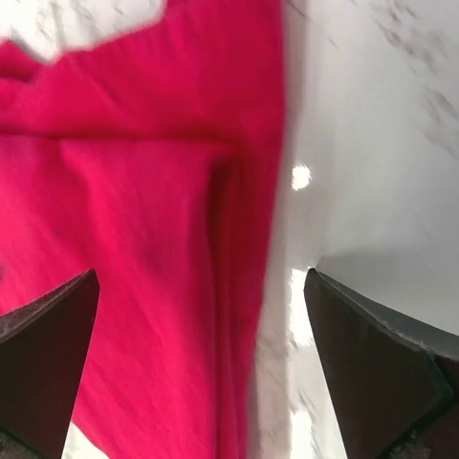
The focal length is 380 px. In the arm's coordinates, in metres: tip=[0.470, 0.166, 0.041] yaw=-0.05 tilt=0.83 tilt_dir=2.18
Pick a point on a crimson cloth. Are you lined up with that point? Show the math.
Crimson cloth: at (124, 163)
Where the gripper would land if lowered vertically: (202, 282)
Offset right in the image: about -0.034 m
Offset up in the image: about 0.046 m
Image right, in the arm's axes = (cos(yaw), sin(yaw)) = (cos(-0.05), sin(-0.05)) = (0.999, -0.050)
Image up, in the arm's axes = (-sin(yaw), cos(yaw)) = (0.050, 0.999)
Move = offset right * image right + offset up * image up = -0.034 * (0.999, -0.050) + 0.046 * (0.050, 0.999) = (-0.032, 0.048) m
New position = tip + move = (0.470, 0.166) + (-0.032, 0.048) = (0.438, 0.214) m
Length of the move = sqrt((-0.032)^2 + 0.048^2) = 0.058 m
Lined up (within 0.02 m)? 0.058 >= 0.02, so no
